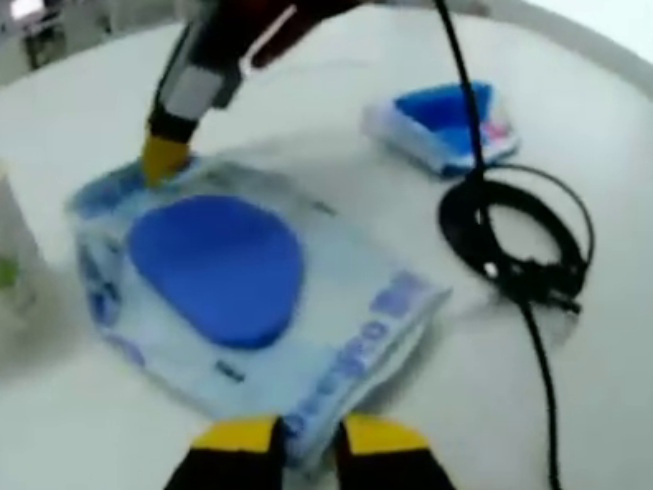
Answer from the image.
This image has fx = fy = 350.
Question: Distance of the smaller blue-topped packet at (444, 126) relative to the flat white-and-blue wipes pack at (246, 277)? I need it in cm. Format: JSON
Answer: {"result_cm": 21.5}

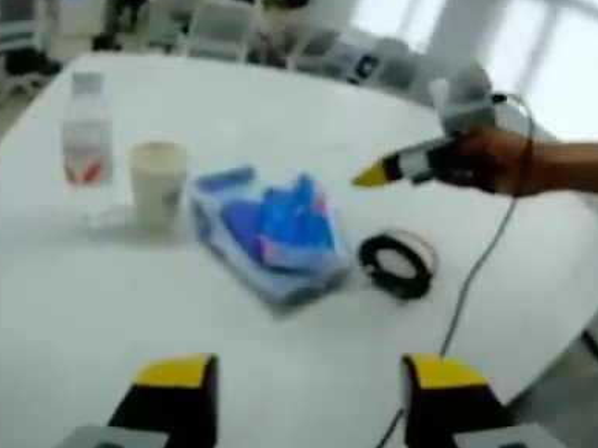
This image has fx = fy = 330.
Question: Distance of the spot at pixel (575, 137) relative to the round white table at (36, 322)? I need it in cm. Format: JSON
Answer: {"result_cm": 280.0}

